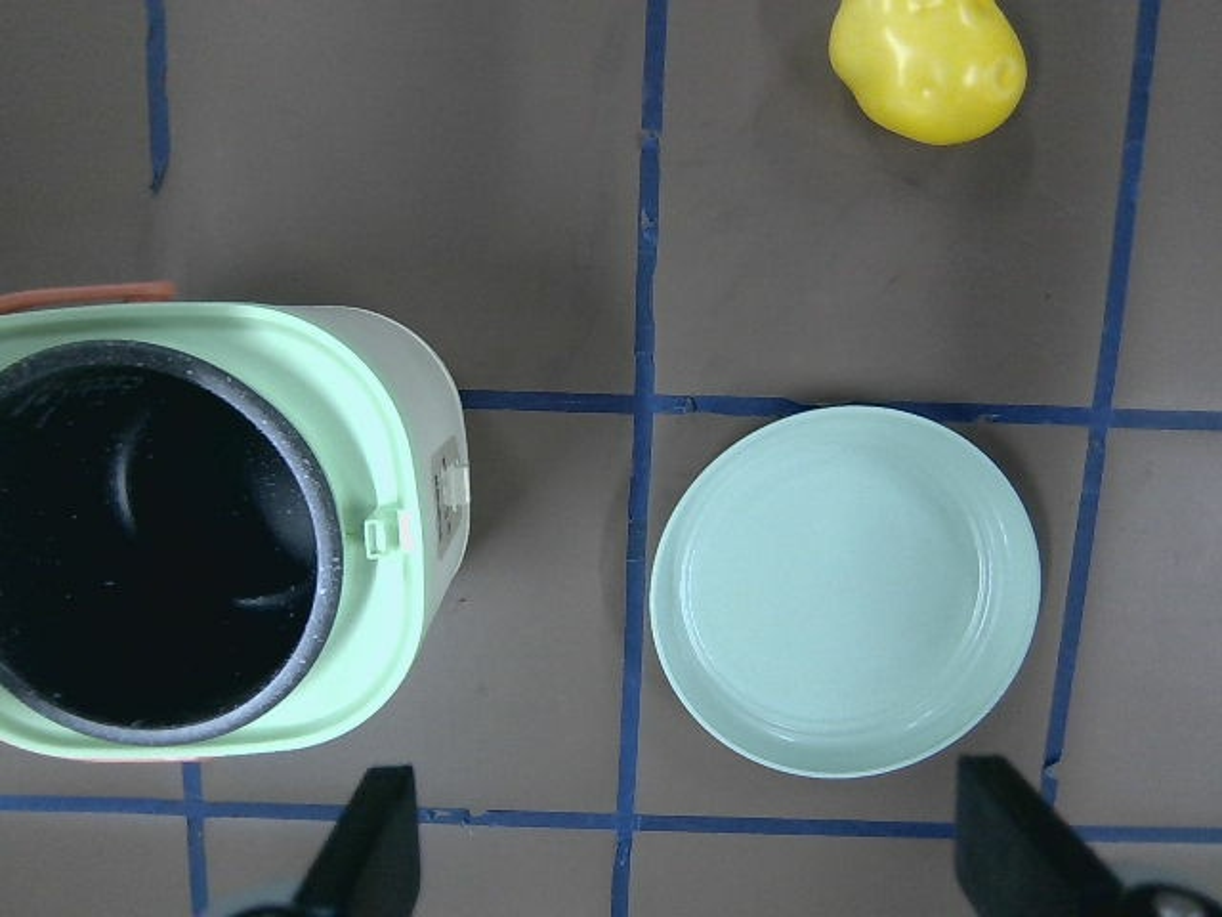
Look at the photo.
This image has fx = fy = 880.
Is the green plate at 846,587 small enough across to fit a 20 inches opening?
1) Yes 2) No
1)
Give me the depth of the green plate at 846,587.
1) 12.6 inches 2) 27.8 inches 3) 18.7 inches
3)
